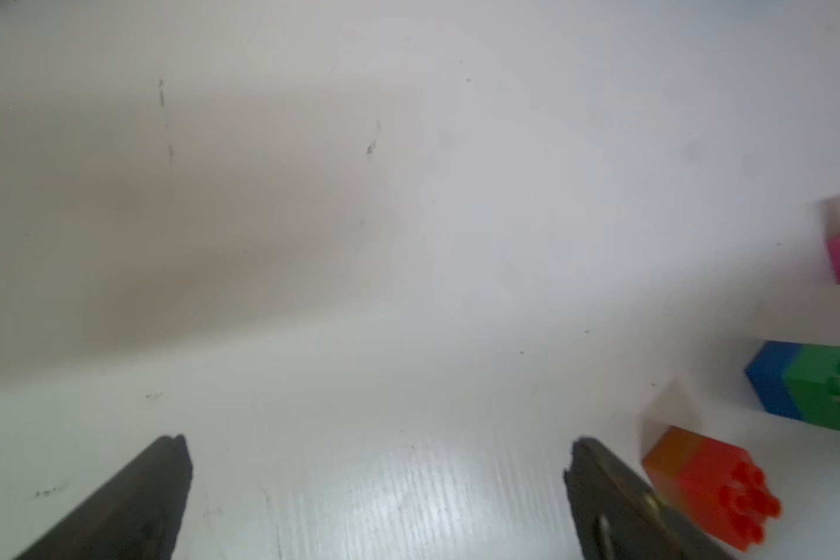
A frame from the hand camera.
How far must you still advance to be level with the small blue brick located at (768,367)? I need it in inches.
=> 4.7 inches.
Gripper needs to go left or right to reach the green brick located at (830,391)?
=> Right.
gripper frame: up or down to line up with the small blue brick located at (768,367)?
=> Down.
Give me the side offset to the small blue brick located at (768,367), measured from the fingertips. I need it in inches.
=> Right: 9.6 inches.
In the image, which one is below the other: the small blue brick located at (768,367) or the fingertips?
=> The fingertips.
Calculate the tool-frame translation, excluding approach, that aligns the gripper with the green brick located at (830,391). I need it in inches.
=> Right: 9.9 inches, down: 3.2 inches.
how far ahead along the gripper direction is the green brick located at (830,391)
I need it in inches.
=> 3.7 inches.
